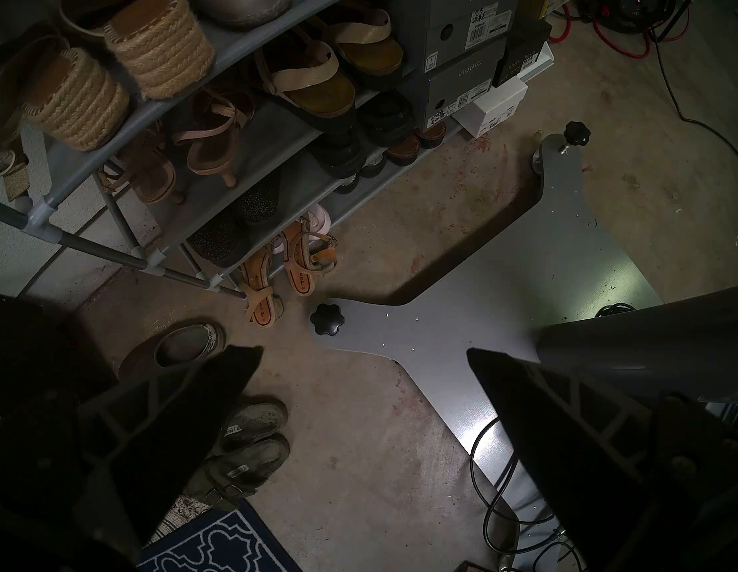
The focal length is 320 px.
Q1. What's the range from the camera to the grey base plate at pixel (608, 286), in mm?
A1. I'd say 636 millimeters.

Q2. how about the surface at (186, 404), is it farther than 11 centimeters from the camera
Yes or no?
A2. no

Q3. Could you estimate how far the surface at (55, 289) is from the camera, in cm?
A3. Depth: 62.8 centimeters.

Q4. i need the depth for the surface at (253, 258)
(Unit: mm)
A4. About 655 millimeters from the camera.

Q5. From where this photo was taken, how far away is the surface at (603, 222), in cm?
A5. Roughly 72.9 centimeters.

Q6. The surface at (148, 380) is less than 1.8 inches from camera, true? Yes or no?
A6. no

